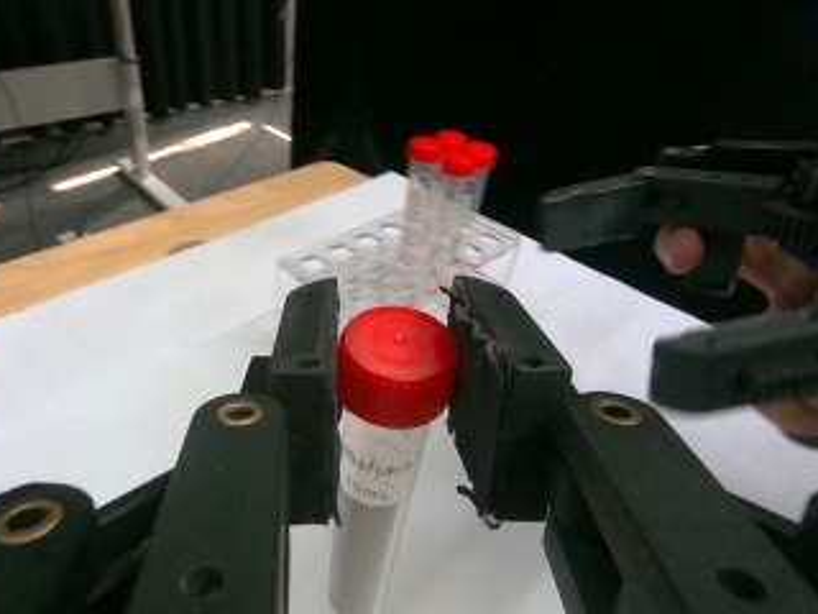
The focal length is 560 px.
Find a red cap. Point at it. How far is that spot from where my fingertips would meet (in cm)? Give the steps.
Where the fingertips would meet: pixel (390, 344), depth ≈ 11.4 cm
Red cap: pixel (397, 346), depth ≈ 8.7 cm
Ahead = object depth − fingertip depth = 8.7 − 11.4 = -2.7 cm
Right of the fingertips ≈ -0.1 cm
Down from the fingertips ≈ -0.1 cm
Distance = √(ahead² + right² + down²) = √((-2.7)² + (-0.1)² + (-0.1)²) = 2.7 cm
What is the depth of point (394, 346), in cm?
8.7
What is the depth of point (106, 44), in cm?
198.9
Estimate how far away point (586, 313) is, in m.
0.448
